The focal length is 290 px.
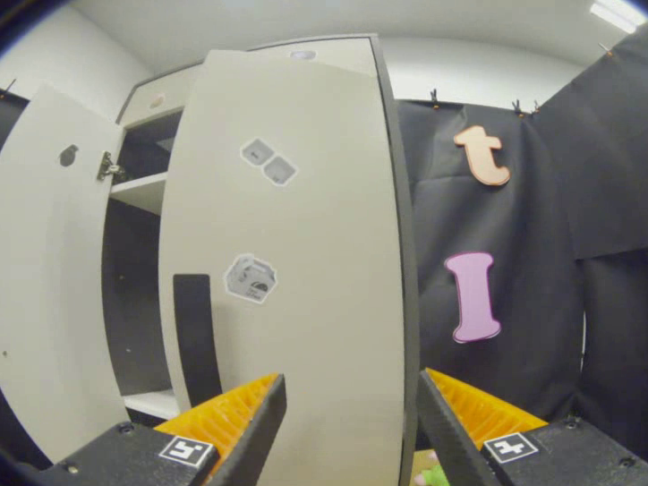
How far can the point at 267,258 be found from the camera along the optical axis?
30.1 cm

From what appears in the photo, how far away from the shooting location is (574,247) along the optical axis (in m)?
0.731

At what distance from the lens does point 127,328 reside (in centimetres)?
44.0

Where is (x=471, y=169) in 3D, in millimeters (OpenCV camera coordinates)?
(516, -308, 899)

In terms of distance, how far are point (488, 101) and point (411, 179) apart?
2.237 ft

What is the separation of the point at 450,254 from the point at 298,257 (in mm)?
664

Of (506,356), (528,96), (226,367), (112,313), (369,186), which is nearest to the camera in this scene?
(226,367)

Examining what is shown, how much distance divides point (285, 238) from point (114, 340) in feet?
1.341

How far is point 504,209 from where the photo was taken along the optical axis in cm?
82.7

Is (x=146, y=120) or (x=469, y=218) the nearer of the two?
(x=146, y=120)

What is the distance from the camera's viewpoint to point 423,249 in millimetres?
839

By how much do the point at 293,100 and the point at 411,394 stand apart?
0.442m

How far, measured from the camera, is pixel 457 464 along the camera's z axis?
6.1cm

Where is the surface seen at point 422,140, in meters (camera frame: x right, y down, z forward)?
(0.363, -0.451, 0.986)

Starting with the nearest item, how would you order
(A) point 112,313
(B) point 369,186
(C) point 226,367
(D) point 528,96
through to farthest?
(C) point 226,367, (B) point 369,186, (A) point 112,313, (D) point 528,96

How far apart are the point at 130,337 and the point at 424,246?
32.35 inches

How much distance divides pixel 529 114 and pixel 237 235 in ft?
4.571

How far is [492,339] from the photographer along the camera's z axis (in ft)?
2.400

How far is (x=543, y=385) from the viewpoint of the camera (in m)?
0.651

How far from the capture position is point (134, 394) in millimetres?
396

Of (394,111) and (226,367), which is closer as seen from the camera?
(226,367)

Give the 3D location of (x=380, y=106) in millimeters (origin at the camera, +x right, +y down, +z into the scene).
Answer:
(75, -216, 353)

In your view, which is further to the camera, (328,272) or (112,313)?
(112,313)
